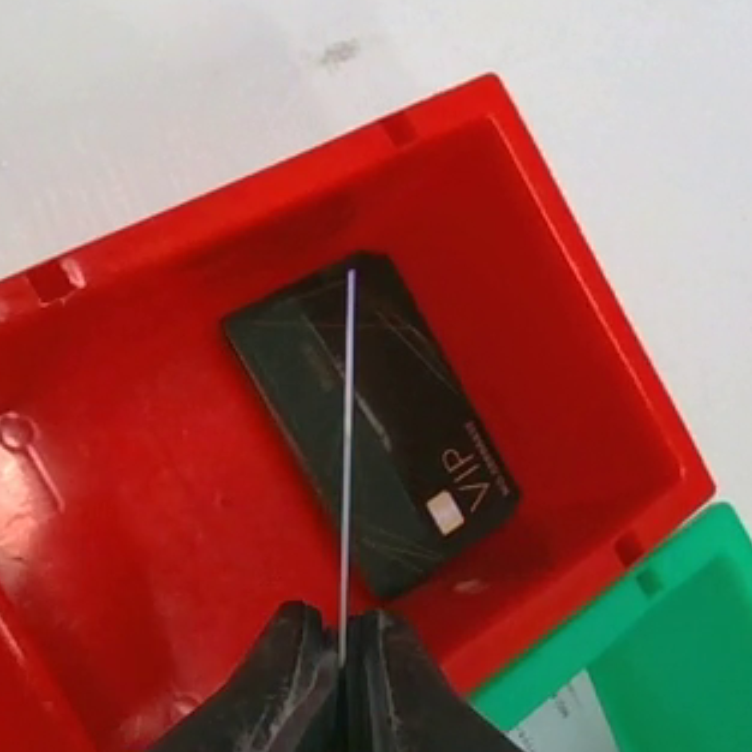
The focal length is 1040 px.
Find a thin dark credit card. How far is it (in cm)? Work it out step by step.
Position in the image: (431, 486)
Endpoints: (300, 463), (455, 376)
Size in the image = √((455 − 300)² + (463 − 376)²) = 178 px
Actual size ≈ 5.3 cm
Distance = focal length × actual size / size in the image = 1040 × 5.3 / 178 = 31.0 cm
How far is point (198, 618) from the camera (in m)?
0.278
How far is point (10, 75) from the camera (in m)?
0.280
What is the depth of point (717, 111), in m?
0.391
